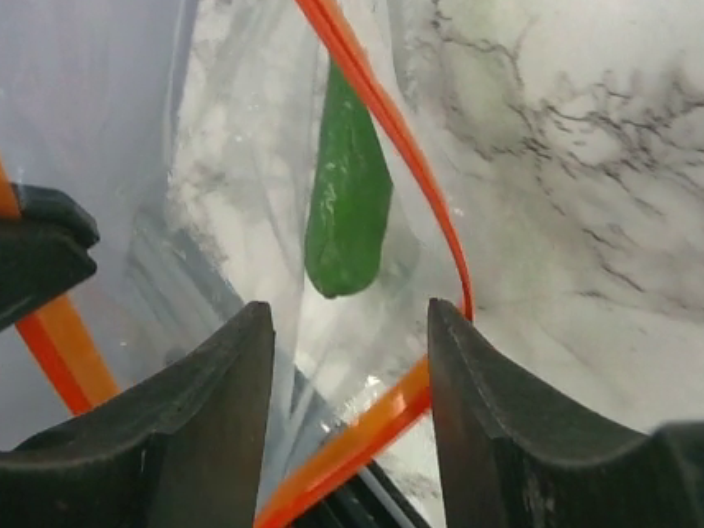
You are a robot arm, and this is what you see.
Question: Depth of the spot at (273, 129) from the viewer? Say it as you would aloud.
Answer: thirty-nine centimetres

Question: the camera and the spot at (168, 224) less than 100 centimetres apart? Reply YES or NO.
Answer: YES

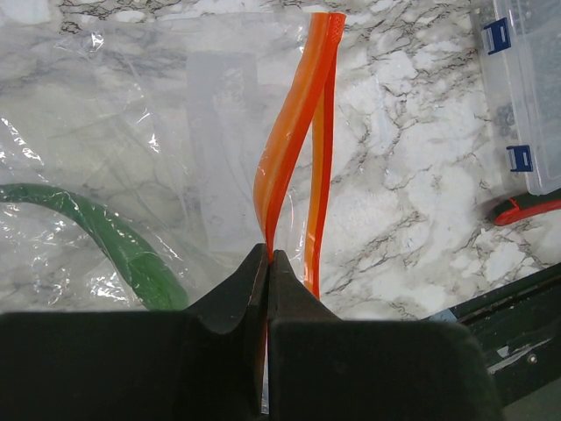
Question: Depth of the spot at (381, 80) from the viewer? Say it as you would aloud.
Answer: thirty-two centimetres

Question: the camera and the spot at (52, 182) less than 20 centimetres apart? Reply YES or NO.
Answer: NO

